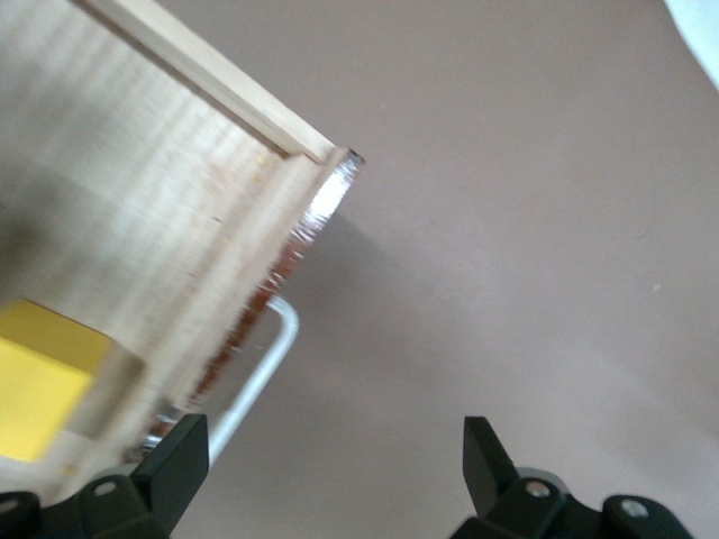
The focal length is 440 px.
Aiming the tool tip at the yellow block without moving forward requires 13.3 centimeters left and 2.2 centimeters up.
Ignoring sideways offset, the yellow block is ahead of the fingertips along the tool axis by 3.6 centimeters.
